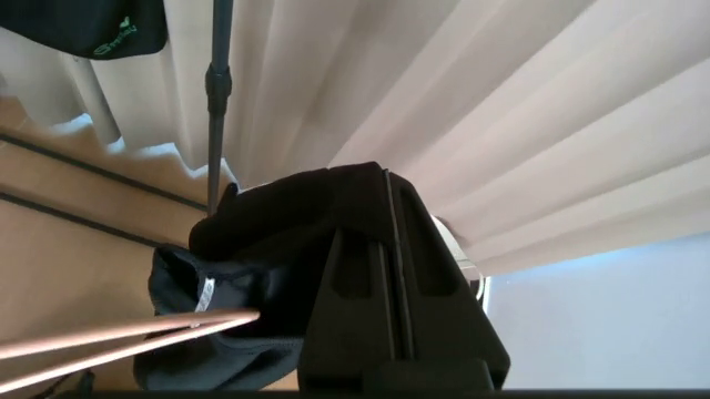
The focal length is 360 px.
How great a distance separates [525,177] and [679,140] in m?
0.270

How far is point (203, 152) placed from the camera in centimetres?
110.9

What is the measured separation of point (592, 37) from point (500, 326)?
1.045m

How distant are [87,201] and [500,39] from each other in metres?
1.186

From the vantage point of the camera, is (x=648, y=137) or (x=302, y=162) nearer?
(x=648, y=137)

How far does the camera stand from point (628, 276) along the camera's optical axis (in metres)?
0.902

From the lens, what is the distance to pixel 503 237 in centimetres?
106.7

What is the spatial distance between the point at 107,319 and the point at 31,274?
23.3cm

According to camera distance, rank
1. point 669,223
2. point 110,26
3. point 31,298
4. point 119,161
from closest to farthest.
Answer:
point 110,26
point 669,223
point 31,298
point 119,161

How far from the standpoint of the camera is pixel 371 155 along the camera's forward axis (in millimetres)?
918

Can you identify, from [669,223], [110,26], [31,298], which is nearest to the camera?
[110,26]

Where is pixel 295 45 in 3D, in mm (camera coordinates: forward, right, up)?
(634, -101, 273)

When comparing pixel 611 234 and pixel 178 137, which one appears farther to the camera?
pixel 178 137

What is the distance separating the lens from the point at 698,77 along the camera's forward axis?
472mm

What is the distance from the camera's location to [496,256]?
1.215m

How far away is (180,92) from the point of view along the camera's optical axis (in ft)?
2.659

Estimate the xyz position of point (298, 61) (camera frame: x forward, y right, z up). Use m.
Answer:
(0.681, -0.102, 0.263)

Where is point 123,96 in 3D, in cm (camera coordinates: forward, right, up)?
(90.2, -58.1, 26.0)

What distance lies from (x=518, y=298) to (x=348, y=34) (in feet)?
3.389

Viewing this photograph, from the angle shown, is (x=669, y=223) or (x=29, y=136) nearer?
(x=669, y=223)

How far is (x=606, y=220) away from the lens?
85.1 cm

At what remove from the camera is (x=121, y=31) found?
1.901ft

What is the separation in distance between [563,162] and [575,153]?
0.117 feet
